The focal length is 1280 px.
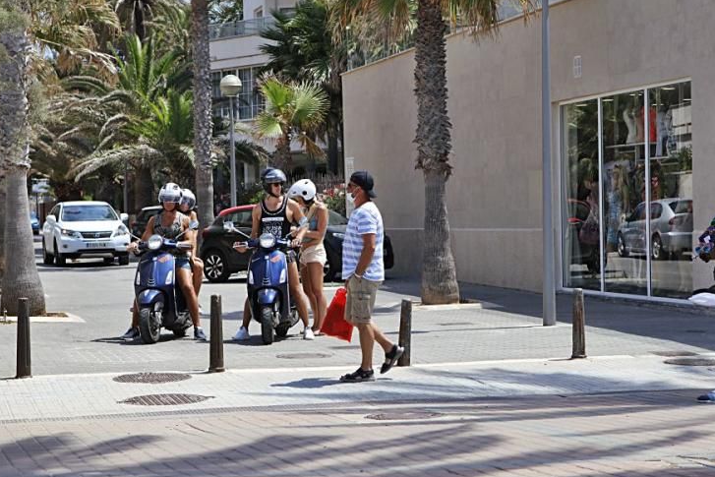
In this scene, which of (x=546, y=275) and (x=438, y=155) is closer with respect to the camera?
(x=546, y=275)

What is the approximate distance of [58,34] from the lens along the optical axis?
27.9m

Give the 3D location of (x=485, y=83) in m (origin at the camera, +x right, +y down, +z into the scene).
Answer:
(2.41, -2.92, 24.14)

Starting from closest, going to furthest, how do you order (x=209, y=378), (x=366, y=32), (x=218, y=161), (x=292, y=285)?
(x=209, y=378) < (x=292, y=285) < (x=366, y=32) < (x=218, y=161)

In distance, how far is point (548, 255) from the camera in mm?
16452

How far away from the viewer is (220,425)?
9.28m

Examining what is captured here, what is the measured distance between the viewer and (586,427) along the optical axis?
901 centimetres

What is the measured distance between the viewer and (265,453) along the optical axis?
8.02m

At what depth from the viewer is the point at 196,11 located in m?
32.8

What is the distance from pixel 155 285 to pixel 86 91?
41273 mm

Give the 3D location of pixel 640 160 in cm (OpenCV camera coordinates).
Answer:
(435, -119, 1967)

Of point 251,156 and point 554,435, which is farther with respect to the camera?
point 251,156

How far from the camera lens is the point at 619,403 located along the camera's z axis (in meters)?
10.4

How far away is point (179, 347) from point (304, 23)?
30100 mm

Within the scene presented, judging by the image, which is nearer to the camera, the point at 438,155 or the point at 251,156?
the point at 438,155

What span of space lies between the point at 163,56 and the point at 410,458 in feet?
152

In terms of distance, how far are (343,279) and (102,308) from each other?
1021 cm

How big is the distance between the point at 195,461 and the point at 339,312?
3.88 m

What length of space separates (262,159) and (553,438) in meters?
40.3

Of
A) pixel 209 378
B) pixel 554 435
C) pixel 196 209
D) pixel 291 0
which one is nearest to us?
pixel 554 435

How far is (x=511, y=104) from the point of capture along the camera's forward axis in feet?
75.9

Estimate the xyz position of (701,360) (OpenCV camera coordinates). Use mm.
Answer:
(3470, 1229, 12909)

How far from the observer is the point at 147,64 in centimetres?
4925
